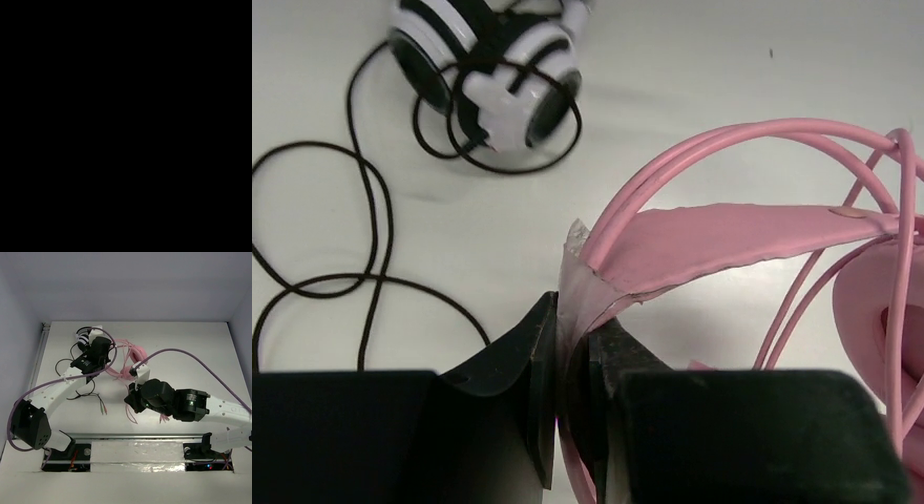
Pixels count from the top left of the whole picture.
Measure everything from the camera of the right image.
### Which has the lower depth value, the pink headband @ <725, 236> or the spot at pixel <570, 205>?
the pink headband @ <725, 236>

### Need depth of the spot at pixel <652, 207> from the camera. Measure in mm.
approx. 354 millimetres

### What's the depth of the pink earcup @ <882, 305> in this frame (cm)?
approx. 18.2 centimetres

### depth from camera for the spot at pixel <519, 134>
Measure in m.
approx. 0.286 metres

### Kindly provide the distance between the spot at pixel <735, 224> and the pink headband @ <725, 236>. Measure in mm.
approx. 10 millimetres

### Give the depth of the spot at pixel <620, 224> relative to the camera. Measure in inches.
approx. 5.3 inches

